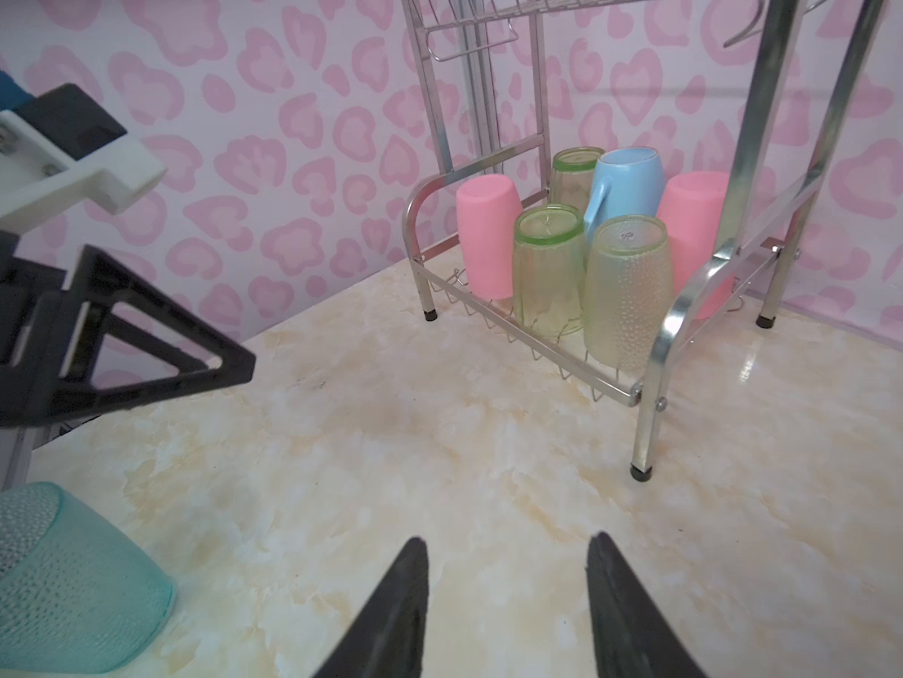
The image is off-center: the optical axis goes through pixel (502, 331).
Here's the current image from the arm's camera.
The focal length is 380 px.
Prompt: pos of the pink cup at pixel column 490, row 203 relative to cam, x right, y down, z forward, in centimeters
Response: (-1.3, -12.1, 35.8)

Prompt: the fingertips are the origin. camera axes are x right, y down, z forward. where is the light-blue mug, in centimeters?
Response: (12.0, -19.5, 26.5)

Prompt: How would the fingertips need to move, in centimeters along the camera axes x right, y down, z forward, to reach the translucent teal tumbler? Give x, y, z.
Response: (-24.8, 8.6, 12.1)

